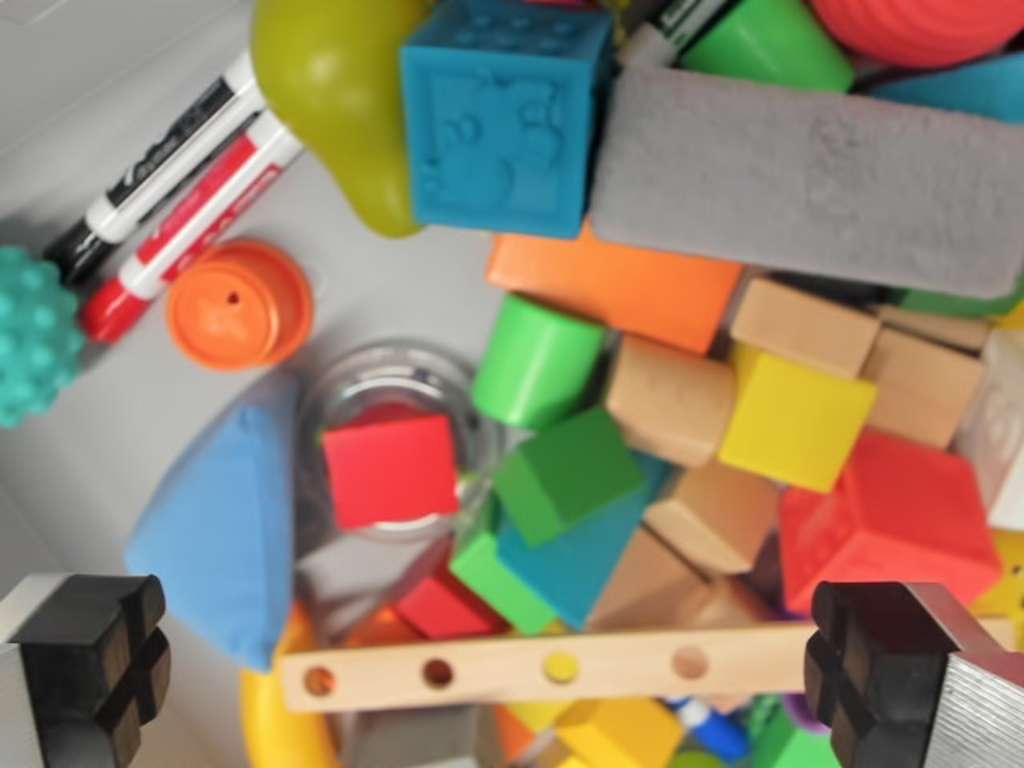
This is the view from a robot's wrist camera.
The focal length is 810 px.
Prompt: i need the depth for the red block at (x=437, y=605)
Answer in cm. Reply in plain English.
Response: 33.0 cm, roughly.

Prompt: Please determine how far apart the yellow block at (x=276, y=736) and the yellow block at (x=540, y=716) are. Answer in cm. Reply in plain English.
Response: Straight line: 11.2 cm.

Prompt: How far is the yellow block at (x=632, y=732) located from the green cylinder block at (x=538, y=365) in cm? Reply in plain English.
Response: Looks like 16.8 cm.

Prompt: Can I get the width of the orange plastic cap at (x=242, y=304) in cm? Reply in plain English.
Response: My estimate is 5.5 cm.

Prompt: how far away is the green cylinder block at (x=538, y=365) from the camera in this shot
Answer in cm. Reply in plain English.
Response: It's about 29.7 cm away.

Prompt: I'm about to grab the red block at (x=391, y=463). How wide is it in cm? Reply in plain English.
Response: 4.9 cm

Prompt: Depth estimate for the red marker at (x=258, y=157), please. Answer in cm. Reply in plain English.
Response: The camera is 30.1 cm from the red marker at (x=258, y=157).

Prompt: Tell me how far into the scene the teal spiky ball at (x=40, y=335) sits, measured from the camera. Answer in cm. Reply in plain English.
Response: The teal spiky ball at (x=40, y=335) sits about 29.0 cm away.

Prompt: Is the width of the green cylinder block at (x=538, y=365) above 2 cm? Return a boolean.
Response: true

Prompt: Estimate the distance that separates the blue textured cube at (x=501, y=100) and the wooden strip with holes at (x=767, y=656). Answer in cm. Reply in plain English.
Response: Best guess: 22.1 cm.

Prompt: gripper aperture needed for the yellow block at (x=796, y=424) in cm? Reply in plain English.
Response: I'd put it at 4.4 cm.

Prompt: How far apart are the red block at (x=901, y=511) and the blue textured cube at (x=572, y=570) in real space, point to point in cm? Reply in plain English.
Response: About 11.9 cm apart.

